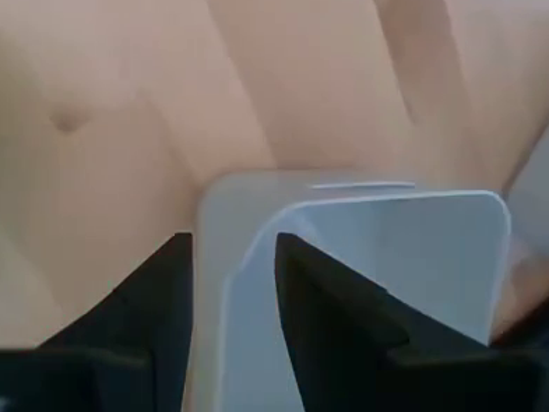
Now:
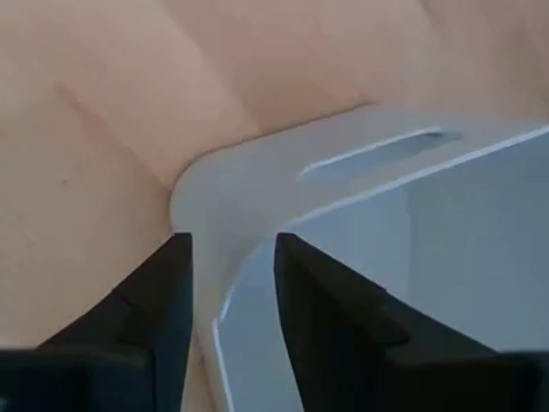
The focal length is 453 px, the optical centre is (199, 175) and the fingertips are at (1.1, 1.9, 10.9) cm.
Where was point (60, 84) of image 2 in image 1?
[147, 91]
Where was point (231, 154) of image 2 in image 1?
[253, 176]
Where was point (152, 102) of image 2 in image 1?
[207, 120]
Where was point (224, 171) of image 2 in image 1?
[246, 187]
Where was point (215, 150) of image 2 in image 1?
[243, 169]
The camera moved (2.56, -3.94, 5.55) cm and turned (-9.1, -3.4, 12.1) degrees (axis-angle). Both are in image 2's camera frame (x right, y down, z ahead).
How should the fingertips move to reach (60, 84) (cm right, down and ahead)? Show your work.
In image 1: (147, 91)
Lens distortion: small
Corrected for the turn = (147, 91) rotated by (9.1, 3.4, -12.1) degrees = (148, 26)
Disparity in x = 148 - 60 = 88 px
Pixels from centre = 148 - 199 = -51 px
Depth = (focal length * move right - pixels from centre * move ahead) / disparity = (453 * 2.56 - (-51) * 5.55) / 88 = (1159.68 - (-283.05)) / 88 = 1442.73 / 88 = 16.4 cm
Right of the camera = (x - centre x) * depth / focal length = (60 - 199) * 16.4 / 453 = -5.0 cm
Down from the camera = (y - centre y) * depth / focal length = (84 - 175) * 16.4 / 453 = -3.3 cm
Offset = (right, down, depth) - fingertips = (-5.0, -3.3, 16.4) - (1.1, 1.9, 10.9) = (-6.1, -5.2, 5.5) cm
Between the fingers? no
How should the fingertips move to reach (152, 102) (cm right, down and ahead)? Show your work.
In image 1: (207, 120)
Lens distortion: small
Corrected for the turn = (207, 120) rotated by (9.1, 3.4, -12.1) degrees = (215, 42)
Disparity in x = 215 - 152 = 63 px
Pixels from centre = 215 - 199 = 16 px
Depth = (focal length * move right - pixels from centre * move ahead) / disparity = (453 * 2.56 - 16 * 5.55) / 63 = (1159.68 - 88.8) / 63 = 1070.88 / 63 = 17.0 cm
Right of the camera = (x - centre x) * depth / focal length = (152 - 199) * 17.0 / 453 = -1.8 cm
Down from the camera = (y - centre y) * depth / focal length = (102 - 175) * 17.0 / 453 = -2.7 cm
Offset = (right, down, depth) - fingertips = (-1.8, -2.7, 17.0) - (1.1, 1.9, 10.9) = (-2.9, -4.6, 6.1) cm
Between the fingers? no
